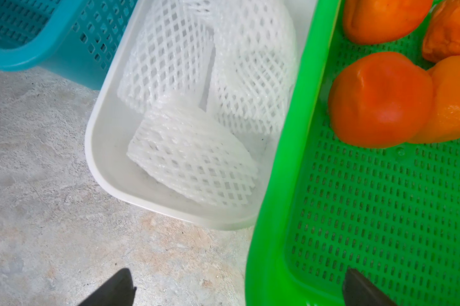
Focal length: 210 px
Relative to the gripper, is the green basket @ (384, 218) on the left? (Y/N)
N

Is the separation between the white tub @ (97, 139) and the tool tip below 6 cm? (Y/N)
N

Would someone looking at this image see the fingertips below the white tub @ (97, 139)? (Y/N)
Y

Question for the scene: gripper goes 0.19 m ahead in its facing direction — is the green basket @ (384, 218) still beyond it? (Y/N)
N

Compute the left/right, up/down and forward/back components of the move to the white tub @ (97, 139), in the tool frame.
11.1 cm left, 2.3 cm up, 9.5 cm forward

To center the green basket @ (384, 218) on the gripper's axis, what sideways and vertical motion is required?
14.9 cm right, 6.0 cm down

